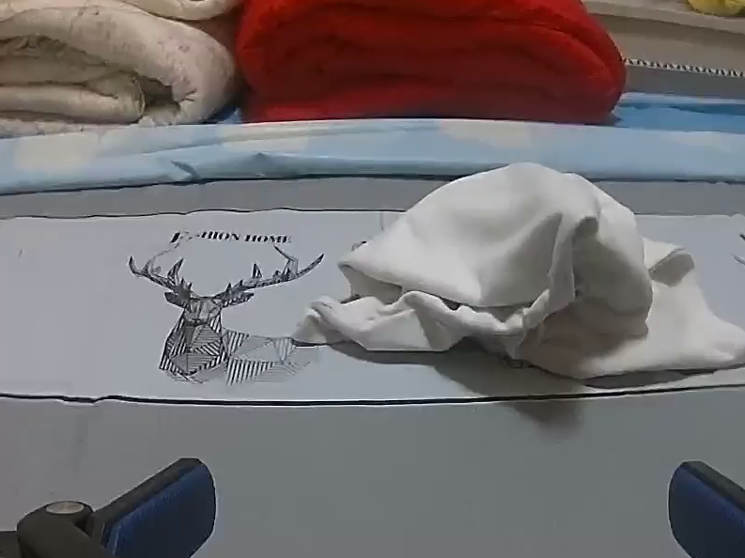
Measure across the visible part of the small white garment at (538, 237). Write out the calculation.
Real size ≈ 14.5 cm
Edge pixels: (523, 360), (548, 168)
Size in pixels = sqrt((548 - 523)^2 + (360 - 168)^2) = 194 px
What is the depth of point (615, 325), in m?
0.521
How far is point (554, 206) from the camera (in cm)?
46.3
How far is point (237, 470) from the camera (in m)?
0.423
